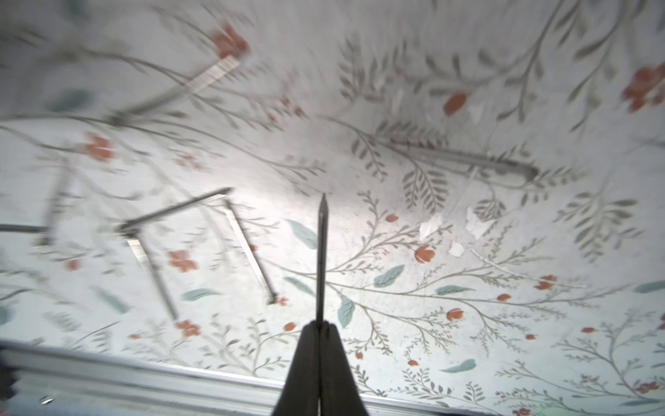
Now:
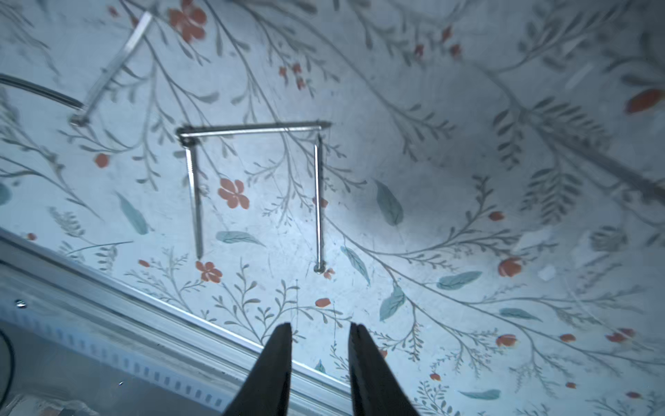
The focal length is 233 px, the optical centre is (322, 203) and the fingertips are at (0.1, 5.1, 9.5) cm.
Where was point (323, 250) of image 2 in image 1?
[270, 284]
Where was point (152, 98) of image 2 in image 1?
[93, 209]
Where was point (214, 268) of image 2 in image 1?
[192, 324]
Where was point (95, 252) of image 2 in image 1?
[92, 339]
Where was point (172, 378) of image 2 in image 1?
out of view
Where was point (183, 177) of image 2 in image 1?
[137, 260]
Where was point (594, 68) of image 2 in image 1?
[405, 92]
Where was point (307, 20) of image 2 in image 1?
[181, 123]
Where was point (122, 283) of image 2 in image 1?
[124, 357]
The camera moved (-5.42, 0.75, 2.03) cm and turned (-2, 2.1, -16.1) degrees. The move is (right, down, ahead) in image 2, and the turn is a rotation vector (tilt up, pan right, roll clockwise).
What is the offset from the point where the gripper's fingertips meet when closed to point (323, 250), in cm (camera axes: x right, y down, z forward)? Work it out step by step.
In image 1: (270, 284)
Lens distortion: small
With the camera's turn undone = (270, 284) rotated by (2, -2.1, 16.1) degrees = (242, 257)
Disparity in x = 242 − 323 = -81 px
Pixels from centre = 242 − 322 = -80 px
Depth = (focal length × move right − pixels from centre × move ahead) / disparity = (233 × (-5.42) − (-80) × 2.03) / (-81) = (-1262.86 − (-162.4)) / (-81) = -1100.46 / (-81) = 13.6 cm
Right of the camera ≈ 0.0 cm
Down from the camera ≈ 2.6 cm
Offset = (right, down, depth) − fingertips = (0.0, 2.6, 13.6) − (0.1, 5.1, 9.5) = (-0.1, -2.5, 4.1) cm
Is that point where the fingertips would close? no
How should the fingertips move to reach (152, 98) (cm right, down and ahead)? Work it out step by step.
In image 1: (93, 209)
Lens distortion: small
With the camera's turn undone = (93, 209) rotated by (2, -2.1, 16.1) degrees = (83, 133)
Disparity in x = 83 − 152 = -69 px
Pixels from centre = 83 − 322 = -239 px
Depth = (focal length × move right − pixels from centre × move ahead) / disparity = (233 × (-5.42) − (-239) × 2.03) / (-69) = (-1262.86 − (-485.17)) / (-69) = -777.69 / (-69) = 11.3 cm
Right of the camera ≈ -8.3 cm
Down from the camera ≈ -4.7 cm
Offset = (right, down, depth) − fingertips = (-8.3, -4.7, 11.3) − (0.1, 5.1, 9.5) = (-8.4, -9.8, 1.8) cm
Is that point where the fingertips would close? no
